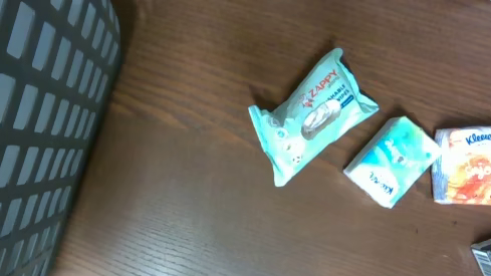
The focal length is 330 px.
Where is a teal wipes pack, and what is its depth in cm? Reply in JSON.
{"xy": [326, 106], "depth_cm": 29.6}
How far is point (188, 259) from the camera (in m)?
0.350
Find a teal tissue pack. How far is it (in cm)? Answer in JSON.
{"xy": [392, 162], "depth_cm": 30.0}
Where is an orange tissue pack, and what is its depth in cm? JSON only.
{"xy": [472, 164], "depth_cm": 29.5}
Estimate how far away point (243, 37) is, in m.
0.336
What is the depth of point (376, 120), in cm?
32.9
